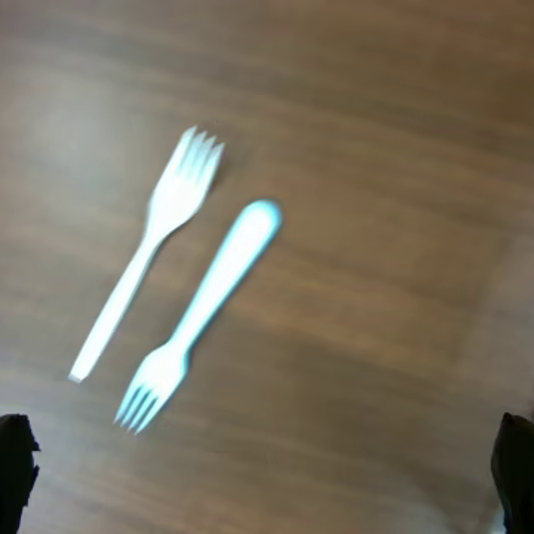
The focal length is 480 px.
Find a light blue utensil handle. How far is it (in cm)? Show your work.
Location: (257, 224)
Opposite edges: (177, 344), (271, 202)
Apparent span = √((271 - 177)² + (344 - 202)²) = 170 px
Real span ≈ 10.5 cm
Depth = focal length × real span / apparent span = 480 × 10.5 / 170 = 29.6 cm
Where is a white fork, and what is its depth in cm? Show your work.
Location: (184, 183)
Opposite edges: (88, 374), (207, 137)
Apparent span = √((207 - 88)² + (374 - 137)²) = 265 px
Real span ≈ 16.6 cm
Depth = focal length × real span / apparent span = 480 × 16.6 / 265 = 30.1 cm
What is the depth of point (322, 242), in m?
0.299
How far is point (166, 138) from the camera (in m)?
0.293
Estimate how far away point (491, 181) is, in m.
0.296
